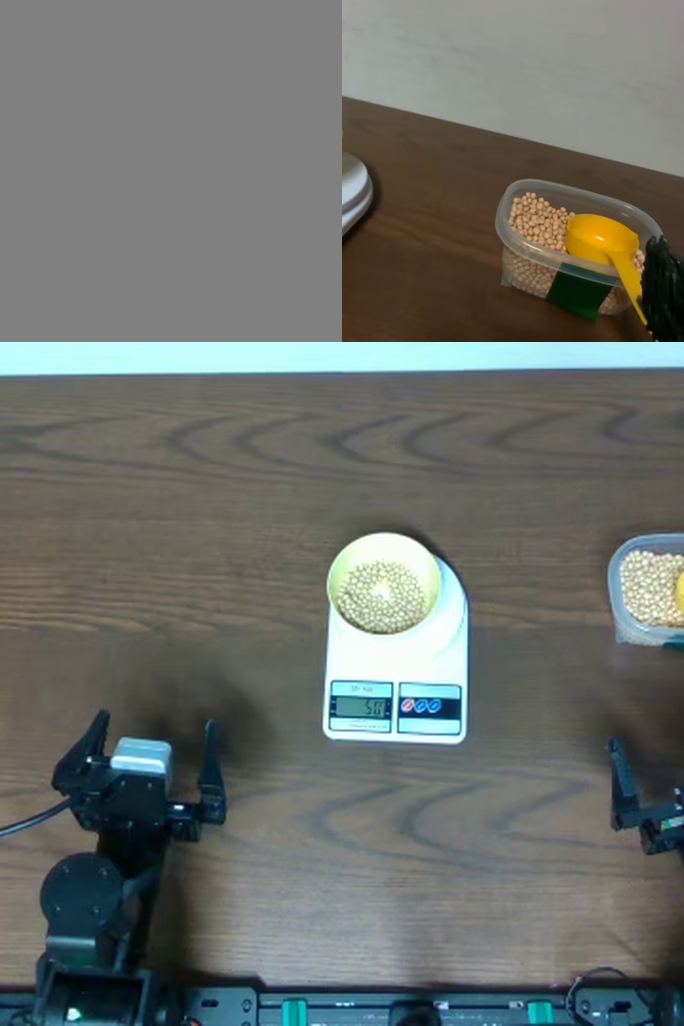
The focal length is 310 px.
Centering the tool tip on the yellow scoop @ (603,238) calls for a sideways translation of 110 millimetres to the right.
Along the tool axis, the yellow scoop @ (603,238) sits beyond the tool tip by 157 millimetres.
